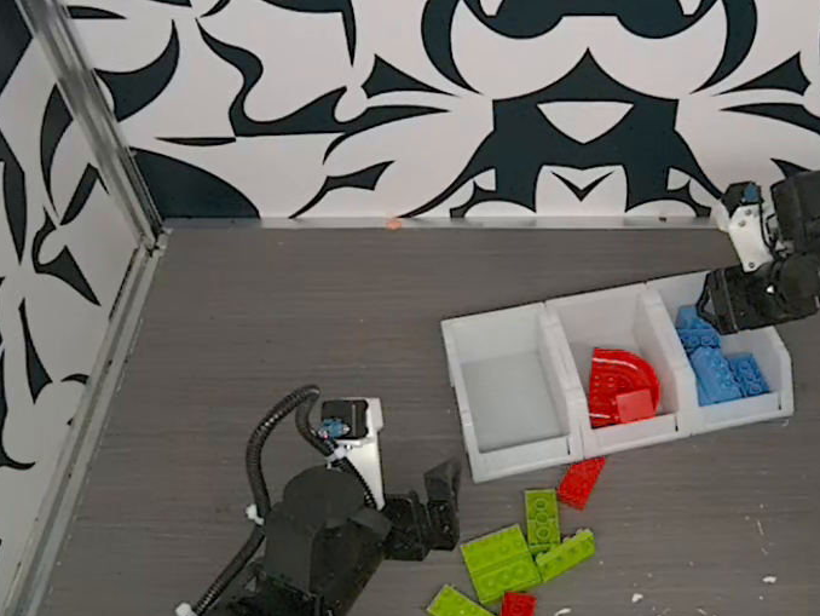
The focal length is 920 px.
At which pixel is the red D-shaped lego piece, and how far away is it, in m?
(621, 386), 1.038 m
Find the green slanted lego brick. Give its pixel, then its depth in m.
(576, 552), 0.929 m
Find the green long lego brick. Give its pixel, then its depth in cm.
(542, 505), 94.8 cm
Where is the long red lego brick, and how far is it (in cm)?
(577, 487), 97.8 cm
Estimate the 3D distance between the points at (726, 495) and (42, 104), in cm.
89.0
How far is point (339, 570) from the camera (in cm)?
65.7
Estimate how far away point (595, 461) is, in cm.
98.3
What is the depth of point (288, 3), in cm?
103.7
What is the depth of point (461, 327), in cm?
103.4
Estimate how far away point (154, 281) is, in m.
1.220
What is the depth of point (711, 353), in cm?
104.3
